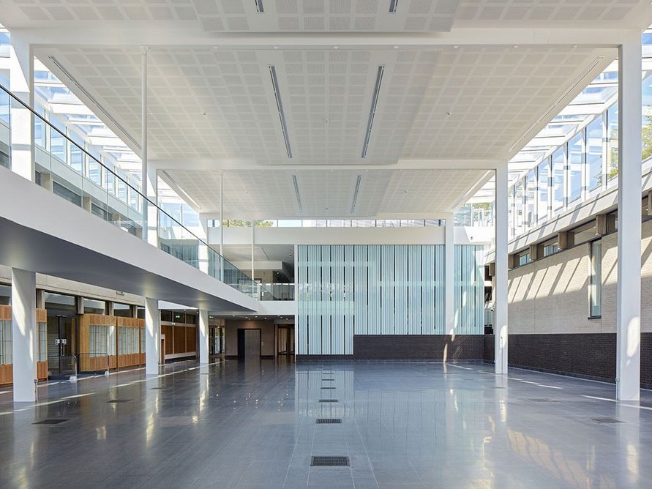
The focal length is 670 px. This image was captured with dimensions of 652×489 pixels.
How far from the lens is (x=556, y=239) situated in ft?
75.9

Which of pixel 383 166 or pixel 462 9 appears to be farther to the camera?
pixel 383 166

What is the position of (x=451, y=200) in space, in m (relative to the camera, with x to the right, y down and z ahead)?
(5.42, -1.91, 28.78)

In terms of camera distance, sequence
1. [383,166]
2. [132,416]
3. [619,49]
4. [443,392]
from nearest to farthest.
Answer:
1. [132,416]
2. [619,49]
3. [443,392]
4. [383,166]

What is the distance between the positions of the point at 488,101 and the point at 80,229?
408 inches

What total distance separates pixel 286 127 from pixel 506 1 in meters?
7.43

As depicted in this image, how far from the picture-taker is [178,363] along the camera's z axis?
3133 cm

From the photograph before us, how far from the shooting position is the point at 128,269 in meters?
12.6

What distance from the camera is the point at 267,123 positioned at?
17.1m

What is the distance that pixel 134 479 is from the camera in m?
6.16

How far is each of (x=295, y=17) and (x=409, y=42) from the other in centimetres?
223

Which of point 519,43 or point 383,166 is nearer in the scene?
point 519,43

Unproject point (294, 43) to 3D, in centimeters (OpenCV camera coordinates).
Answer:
(-57, -363, 1206)

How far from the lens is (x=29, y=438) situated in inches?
340

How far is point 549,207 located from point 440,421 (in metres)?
15.6

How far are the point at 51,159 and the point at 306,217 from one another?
23.1 m

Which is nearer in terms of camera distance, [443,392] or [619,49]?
[619,49]

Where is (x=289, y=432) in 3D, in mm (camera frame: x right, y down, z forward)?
(-495, 2539, 9027)

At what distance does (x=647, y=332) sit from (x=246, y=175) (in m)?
13.5

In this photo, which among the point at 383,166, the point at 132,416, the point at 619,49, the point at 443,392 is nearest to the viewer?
the point at 132,416

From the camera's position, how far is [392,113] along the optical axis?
16.1 m

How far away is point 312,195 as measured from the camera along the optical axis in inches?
1042

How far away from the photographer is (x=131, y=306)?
28.2 meters
